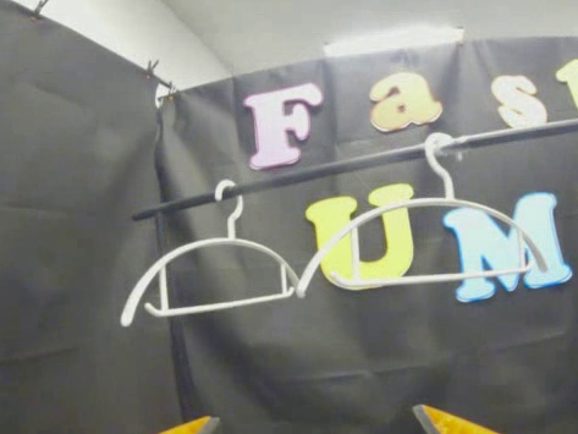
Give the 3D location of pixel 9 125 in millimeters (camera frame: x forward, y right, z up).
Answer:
(860, -786, 292)

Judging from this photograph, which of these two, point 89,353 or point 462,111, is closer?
point 89,353

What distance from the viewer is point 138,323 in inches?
44.06

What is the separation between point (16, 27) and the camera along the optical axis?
89.8cm

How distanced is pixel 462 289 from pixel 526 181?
421mm

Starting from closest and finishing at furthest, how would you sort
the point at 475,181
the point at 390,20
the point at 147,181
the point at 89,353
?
1. the point at 89,353
2. the point at 475,181
3. the point at 147,181
4. the point at 390,20

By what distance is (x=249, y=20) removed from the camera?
270.5 centimetres

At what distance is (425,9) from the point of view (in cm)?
241.6

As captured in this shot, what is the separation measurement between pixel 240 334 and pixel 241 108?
0.96 m

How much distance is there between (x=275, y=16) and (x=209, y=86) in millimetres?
1584

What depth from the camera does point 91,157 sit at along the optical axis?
1161 mm

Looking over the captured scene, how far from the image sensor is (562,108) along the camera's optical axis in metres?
1.06

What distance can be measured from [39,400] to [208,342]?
58.5 centimetres

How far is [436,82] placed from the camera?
1.28m

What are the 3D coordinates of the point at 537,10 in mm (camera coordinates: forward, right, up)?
(2130, 1854, 1810)

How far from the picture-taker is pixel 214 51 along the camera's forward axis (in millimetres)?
3069

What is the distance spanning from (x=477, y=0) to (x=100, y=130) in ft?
8.79

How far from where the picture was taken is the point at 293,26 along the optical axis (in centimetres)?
276.8

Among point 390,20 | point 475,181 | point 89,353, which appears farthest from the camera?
point 390,20

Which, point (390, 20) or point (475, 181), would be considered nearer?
point (475, 181)

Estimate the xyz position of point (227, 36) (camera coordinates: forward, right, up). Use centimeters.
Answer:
(287.5, -51.9, 168.5)

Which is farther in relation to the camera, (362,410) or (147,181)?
(147,181)

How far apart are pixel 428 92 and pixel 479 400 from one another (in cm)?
117.6
